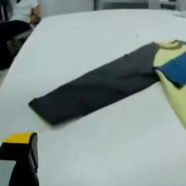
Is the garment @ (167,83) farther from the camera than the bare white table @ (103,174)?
Yes.

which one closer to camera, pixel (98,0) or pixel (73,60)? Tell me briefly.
Pixel (73,60).

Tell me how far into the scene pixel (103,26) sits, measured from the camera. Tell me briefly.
The depth is 626 mm.

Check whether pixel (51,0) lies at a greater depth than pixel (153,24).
Yes.

